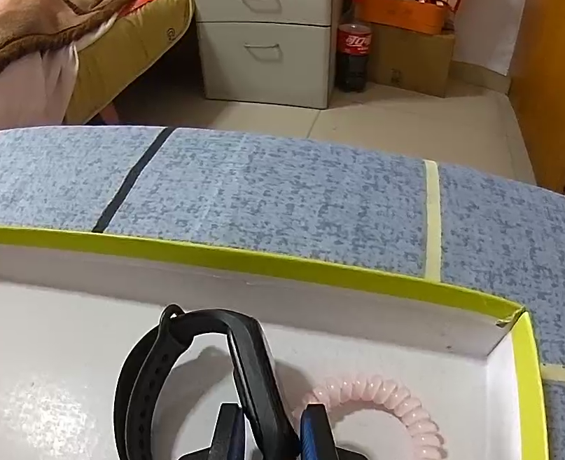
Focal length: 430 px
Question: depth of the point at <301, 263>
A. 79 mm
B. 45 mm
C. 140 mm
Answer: C

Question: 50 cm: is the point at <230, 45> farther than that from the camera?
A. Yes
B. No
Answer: A

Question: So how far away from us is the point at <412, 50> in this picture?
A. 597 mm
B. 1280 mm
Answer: B

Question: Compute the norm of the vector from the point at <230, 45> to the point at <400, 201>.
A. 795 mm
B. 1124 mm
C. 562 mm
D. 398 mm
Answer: B

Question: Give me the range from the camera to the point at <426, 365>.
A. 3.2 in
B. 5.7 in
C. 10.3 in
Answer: B

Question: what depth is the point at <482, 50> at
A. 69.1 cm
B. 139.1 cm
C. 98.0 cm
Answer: B

